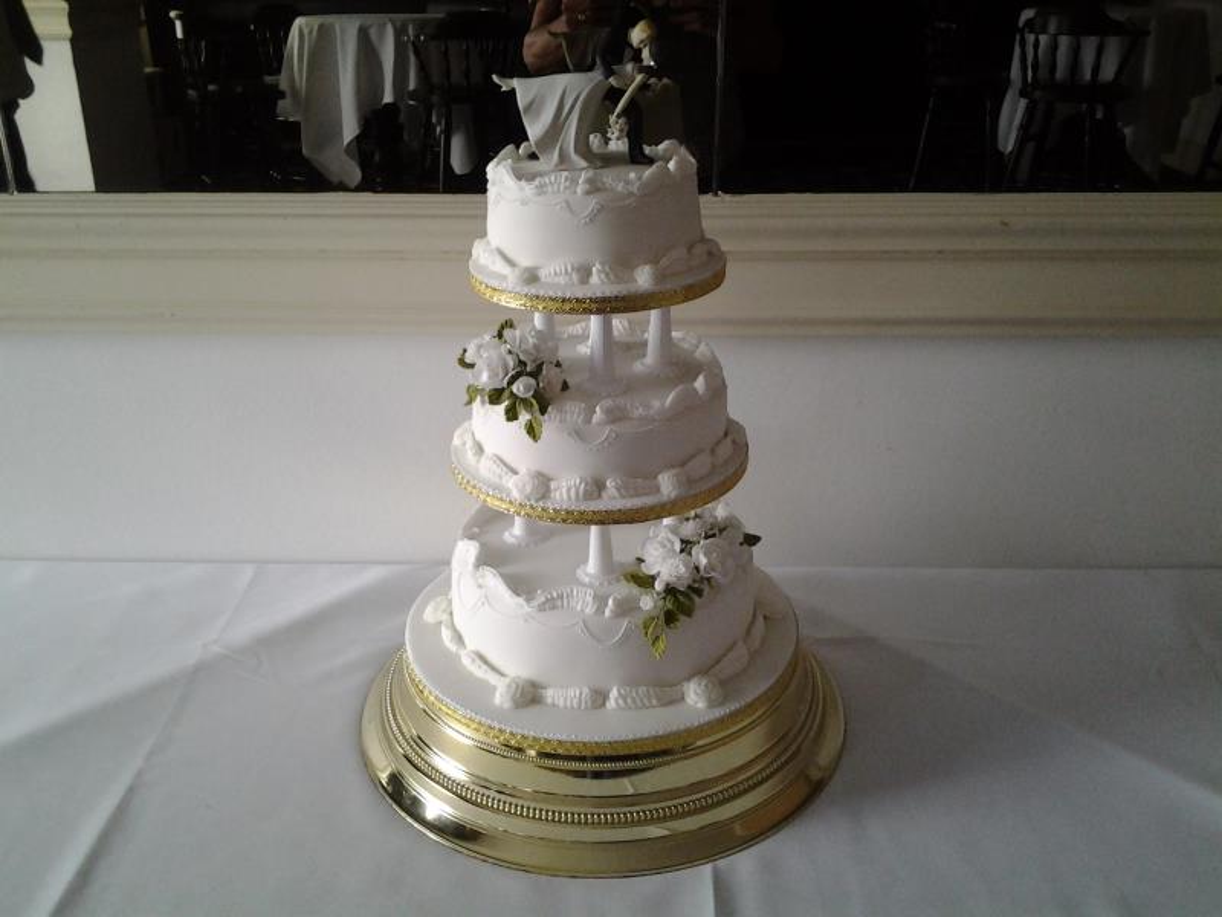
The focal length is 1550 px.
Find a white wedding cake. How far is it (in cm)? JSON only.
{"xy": [601, 544], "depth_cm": 126.5}
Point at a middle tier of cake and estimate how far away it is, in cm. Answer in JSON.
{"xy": [610, 439], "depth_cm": 116.9}
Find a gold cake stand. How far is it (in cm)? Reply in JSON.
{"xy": [604, 777], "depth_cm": 122.3}
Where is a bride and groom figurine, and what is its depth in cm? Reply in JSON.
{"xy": [584, 109], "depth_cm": 114.4}
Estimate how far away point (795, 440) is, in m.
1.550
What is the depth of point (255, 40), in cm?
139.2
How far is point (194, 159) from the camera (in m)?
1.447
